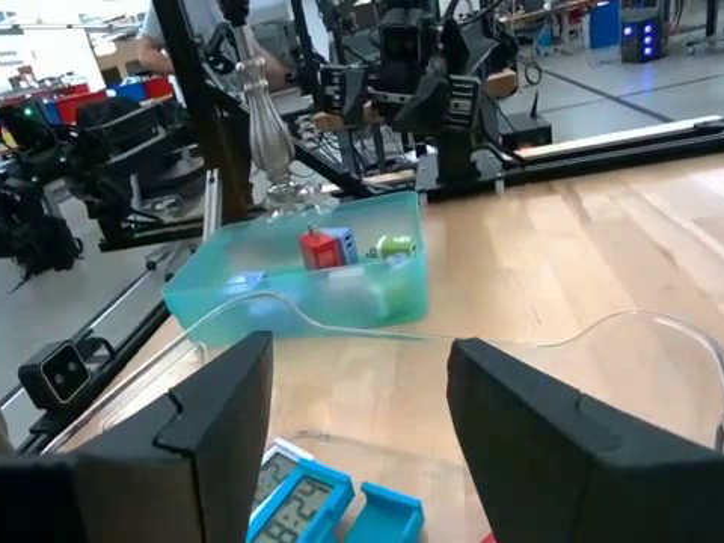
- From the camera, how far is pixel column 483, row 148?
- Around 28.6 inches.
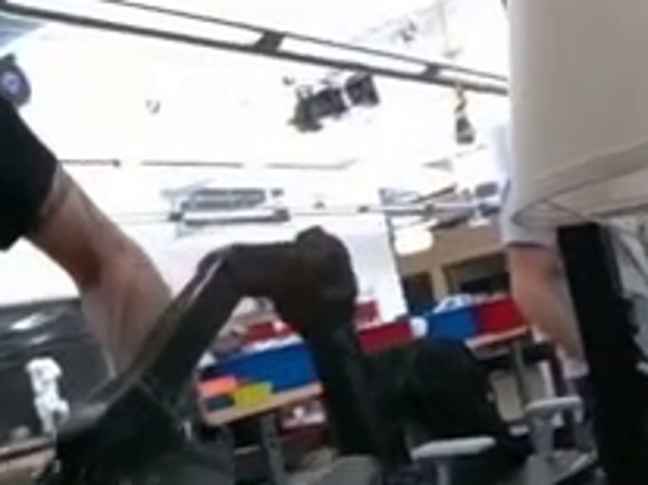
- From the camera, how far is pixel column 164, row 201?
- Around 221.3 inches.
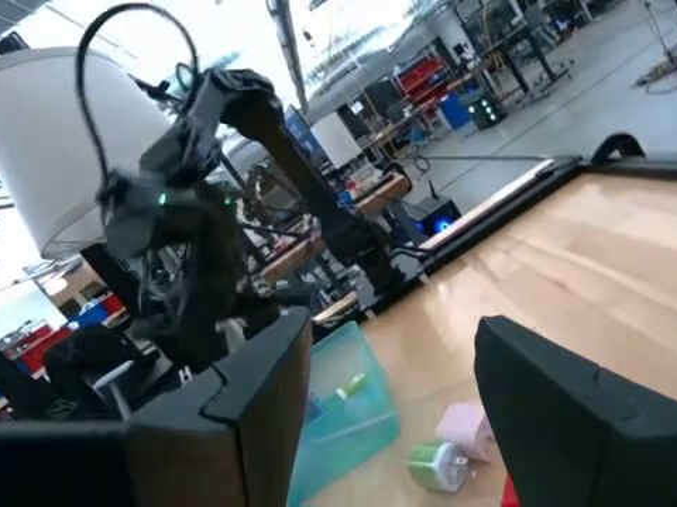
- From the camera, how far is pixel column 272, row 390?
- Around 2.9 inches.
